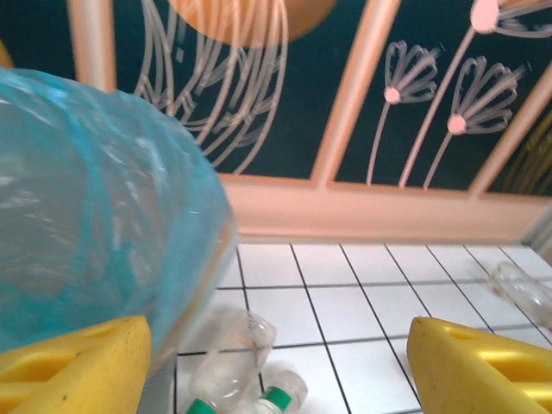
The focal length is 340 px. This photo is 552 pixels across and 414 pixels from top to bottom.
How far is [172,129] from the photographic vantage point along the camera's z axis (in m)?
0.244

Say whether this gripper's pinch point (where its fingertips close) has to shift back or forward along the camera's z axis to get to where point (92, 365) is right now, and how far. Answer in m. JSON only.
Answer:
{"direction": "back", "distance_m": 0.027}

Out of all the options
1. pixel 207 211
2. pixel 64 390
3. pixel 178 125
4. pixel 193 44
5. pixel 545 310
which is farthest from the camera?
pixel 545 310

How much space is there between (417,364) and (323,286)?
0.477 metres

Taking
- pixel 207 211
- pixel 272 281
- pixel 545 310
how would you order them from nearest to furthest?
pixel 207 211 < pixel 272 281 < pixel 545 310

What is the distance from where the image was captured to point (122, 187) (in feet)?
0.860

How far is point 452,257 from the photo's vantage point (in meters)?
0.696

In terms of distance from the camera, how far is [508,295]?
636 millimetres

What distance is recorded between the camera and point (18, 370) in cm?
6.7

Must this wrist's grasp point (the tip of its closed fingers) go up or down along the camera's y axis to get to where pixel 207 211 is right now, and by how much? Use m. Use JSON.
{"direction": "up", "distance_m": 0.033}

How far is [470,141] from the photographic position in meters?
0.615

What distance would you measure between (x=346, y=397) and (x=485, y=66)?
52.6 cm

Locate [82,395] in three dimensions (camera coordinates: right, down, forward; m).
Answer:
(-0.036, 0.035, 0.064)

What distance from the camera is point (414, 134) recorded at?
58.0 centimetres

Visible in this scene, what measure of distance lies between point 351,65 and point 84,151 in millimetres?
375

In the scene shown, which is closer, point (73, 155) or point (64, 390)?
point (64, 390)

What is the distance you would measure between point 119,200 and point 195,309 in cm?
14.9

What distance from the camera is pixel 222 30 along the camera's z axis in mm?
424

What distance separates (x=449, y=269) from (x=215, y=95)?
54.1cm

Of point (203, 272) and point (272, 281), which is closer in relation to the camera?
point (203, 272)

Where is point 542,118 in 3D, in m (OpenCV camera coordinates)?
(0.489, -0.165, 0.617)

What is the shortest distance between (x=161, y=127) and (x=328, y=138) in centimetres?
35.3

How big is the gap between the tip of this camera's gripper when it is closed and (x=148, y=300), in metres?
0.067

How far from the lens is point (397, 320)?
1.745ft

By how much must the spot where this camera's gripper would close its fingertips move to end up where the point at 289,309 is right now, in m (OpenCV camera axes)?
(0.021, 0.114, 0.411)

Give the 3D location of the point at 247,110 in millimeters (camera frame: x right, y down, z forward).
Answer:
(-39, -142, 494)

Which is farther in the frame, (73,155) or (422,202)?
(422,202)
